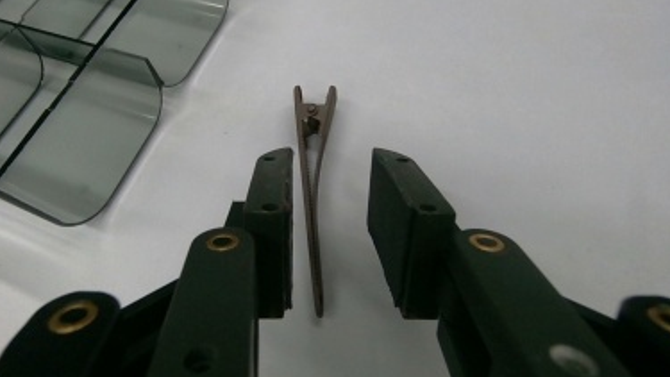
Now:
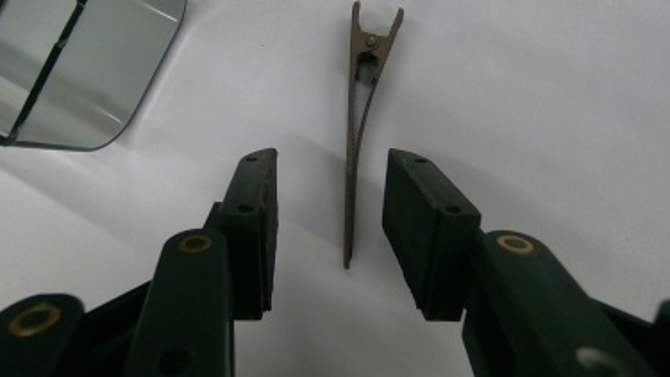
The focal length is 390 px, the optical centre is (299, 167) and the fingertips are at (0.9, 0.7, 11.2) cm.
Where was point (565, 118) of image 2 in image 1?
[494, 155]
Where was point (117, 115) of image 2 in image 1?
[94, 199]
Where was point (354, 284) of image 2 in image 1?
[328, 334]
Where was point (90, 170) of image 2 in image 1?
[61, 257]
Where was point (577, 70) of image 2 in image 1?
[491, 118]
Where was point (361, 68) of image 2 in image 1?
[310, 138]
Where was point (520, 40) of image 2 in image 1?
[437, 102]
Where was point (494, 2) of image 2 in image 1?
[408, 80]
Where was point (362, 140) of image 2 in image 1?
[318, 194]
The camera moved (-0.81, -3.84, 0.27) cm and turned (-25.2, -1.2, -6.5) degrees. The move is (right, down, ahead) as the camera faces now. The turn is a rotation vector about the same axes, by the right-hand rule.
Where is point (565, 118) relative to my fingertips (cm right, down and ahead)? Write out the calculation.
In image 1: (494, 155)
Lens distortion: small
With the camera's turn undone = (494, 155) rotated by (25.2, 1.2, 6.5) degrees = (537, -5)
Shift in y = -5 - 118 = -123 px
Pixels from centre = -5 - 167 = -172 px
Depth = (focal length · move down - pixels from centre · move ahead) / shift = (390 · (-3.84) - (-172) · 0.27) / (-123) = (-1497.6 - (-46.44)) / (-123) = -1451.16 / (-123) = 11.8 cm
Right of the camera = (x - centre x) · depth / focal length = (565 - 299) · 11.8 / 390 = 8.0 cm
Down from the camera = (y - centre y) · depth / focal length = (118 - 167) · 11.8 / 390 = -1.5 cm
Offset = (right, down, depth) - fingertips = (8.0, -1.5, 11.8) - (0.9, 0.7, 11.2) = (7.1, -2.2, 0.6) cm
Between the fingers? no
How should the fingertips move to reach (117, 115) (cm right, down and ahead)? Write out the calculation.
In image 1: (94, 199)
Lens distortion: small
With the camera's turn undone = (94, 199) rotated by (25.2, 1.2, 6.5) degrees = (97, -4)
Shift in y = -4 - 115 = -119 px
Pixels from centre = -4 - 167 = -171 px
Depth = (focal length · move down - pixels from centre · move ahead) / shift = (390 · (-3.84) - (-171) · 0.27) / (-119) = (-1497.6 - (-46.17)) / (-119) = -1451.43 / (-119) = 12.2 cm
Right of the camera = (x - centre x) · depth / focal length = (117 - 299) · 12.2 / 390 = -5.7 cm
Down from the camera = (y - centre y) · depth / focal length = (115 - 167) · 12.2 / 390 = -1.6 cm
Offset = (right, down, depth) - fingertips = (-5.7, -1.6, 12.2) - (0.9, 0.7, 11.2) = (-6.6, -2.3, 1.0) cm
Between the fingers? no
